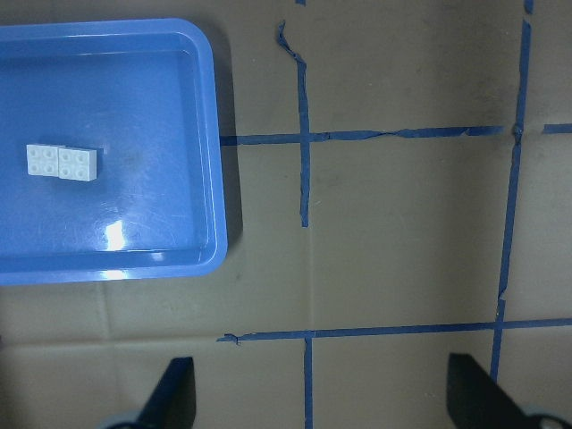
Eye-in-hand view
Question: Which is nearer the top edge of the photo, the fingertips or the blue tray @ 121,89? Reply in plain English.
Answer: The blue tray @ 121,89 is closer to the top edge than the fingertips.

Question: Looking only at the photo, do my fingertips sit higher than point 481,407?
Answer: Yes.

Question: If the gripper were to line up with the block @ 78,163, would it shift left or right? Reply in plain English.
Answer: Compared with the jaws, the block @ 78,163 is off to the left.

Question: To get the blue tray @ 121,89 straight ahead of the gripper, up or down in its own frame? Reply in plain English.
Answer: For pointing at the blue tray @ 121,89, the required vertical shift in the gripper frame is up.

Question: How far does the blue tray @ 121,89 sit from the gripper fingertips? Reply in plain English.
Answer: The blue tray @ 121,89 lies roughly 38.7 cm from the fingertips.

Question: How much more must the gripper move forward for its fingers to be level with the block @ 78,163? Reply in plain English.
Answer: For the fingertips to be even with the block @ 78,163, the arm must advance 28.9 cm.

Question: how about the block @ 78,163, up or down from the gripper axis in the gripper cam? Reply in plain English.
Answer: Going by the hand-eye camera, the hand must shift toward the block @ 78,163 up.

